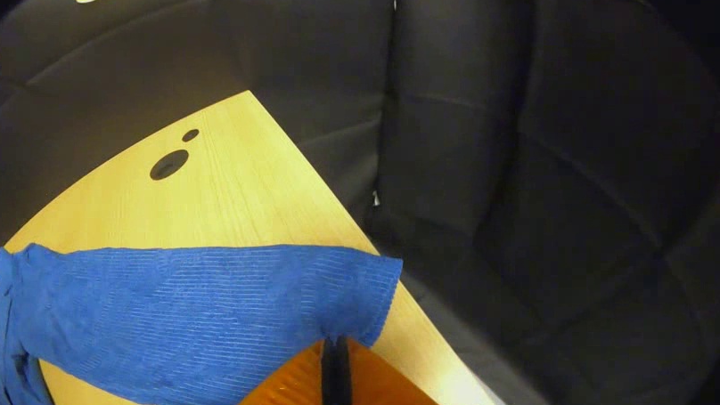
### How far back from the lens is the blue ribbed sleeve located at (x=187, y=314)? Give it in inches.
6.2 inches.

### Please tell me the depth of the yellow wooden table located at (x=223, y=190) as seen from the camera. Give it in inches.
10.2 inches.

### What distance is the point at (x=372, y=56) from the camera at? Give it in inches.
18.9 inches.

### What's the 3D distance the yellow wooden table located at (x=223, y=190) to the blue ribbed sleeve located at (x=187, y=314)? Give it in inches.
5.7 inches.

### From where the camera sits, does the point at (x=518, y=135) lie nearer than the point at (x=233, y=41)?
No.

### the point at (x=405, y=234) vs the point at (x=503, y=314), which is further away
The point at (x=405, y=234).

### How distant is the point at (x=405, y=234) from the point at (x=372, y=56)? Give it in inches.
19.4 inches.

